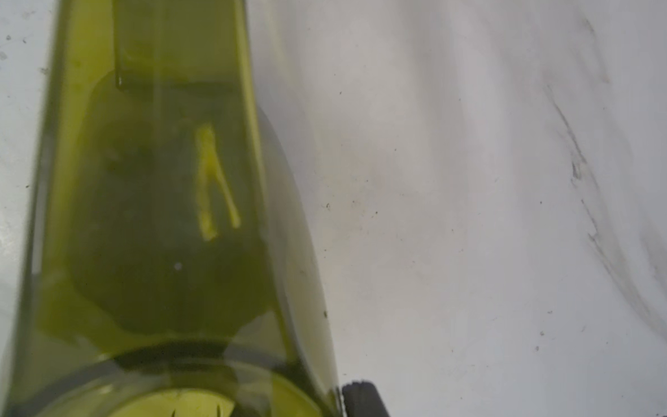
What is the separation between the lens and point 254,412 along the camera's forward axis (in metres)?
0.083

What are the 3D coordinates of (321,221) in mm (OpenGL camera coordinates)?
(-8, -7, -231)

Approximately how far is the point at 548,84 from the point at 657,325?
0.898ft

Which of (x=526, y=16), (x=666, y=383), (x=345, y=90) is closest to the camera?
(x=345, y=90)

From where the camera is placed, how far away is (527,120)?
0.261 metres

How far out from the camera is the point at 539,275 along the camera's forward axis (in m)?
0.309

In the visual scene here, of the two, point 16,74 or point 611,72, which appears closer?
point 16,74

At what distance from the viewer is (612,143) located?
29.4 centimetres

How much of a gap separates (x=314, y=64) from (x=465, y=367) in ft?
0.803

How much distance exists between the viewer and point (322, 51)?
0.661 ft

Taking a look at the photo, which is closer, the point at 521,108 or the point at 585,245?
the point at 521,108

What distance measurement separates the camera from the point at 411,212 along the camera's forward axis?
25.1 centimetres

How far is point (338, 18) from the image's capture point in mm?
199

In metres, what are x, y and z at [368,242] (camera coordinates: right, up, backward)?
(0.021, -0.019, -0.246)

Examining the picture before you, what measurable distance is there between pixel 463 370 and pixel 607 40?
9.57 inches

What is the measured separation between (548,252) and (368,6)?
222mm

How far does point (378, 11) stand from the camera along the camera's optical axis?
0.205m

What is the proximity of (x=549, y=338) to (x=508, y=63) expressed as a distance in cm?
21.9

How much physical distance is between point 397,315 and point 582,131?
0.179 metres

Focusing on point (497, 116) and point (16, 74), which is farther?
point (497, 116)

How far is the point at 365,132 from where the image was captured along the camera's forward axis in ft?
0.734

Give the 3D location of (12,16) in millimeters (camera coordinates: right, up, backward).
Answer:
(-140, 78, -151)

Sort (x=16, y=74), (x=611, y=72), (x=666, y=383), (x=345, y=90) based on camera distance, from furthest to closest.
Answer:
(x=666, y=383) > (x=611, y=72) > (x=345, y=90) > (x=16, y=74)
